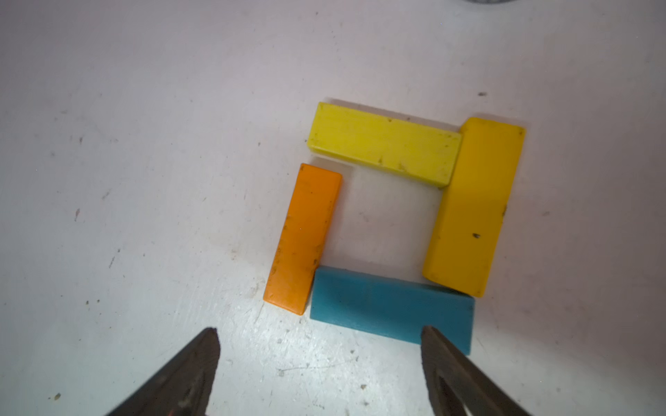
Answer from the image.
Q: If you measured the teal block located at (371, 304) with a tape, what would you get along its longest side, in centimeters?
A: ~9.2 centimetres
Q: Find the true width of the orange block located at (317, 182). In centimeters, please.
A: ~2.8 centimetres
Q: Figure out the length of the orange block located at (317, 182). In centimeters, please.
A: ~8.6 centimetres
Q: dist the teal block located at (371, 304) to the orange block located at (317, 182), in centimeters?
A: ~7.7 centimetres
